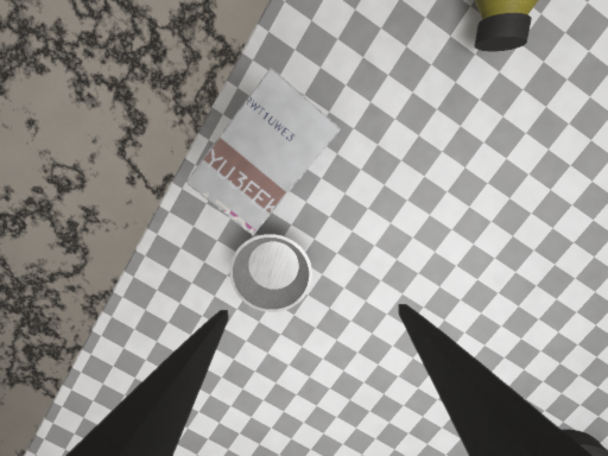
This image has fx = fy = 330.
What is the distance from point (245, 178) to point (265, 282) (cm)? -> roughly 14 cm
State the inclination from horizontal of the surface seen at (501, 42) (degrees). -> roughly 89 deg
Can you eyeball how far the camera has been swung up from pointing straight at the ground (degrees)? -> roughly 13 deg
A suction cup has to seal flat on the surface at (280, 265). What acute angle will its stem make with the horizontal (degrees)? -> roughly 90 deg
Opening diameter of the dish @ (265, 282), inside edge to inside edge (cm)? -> roughly 6 cm
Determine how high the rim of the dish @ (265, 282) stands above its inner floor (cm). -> roughly 2 cm
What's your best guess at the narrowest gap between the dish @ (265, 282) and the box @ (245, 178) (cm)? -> roughly 2 cm
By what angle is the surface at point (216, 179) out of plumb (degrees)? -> roughly 90 deg
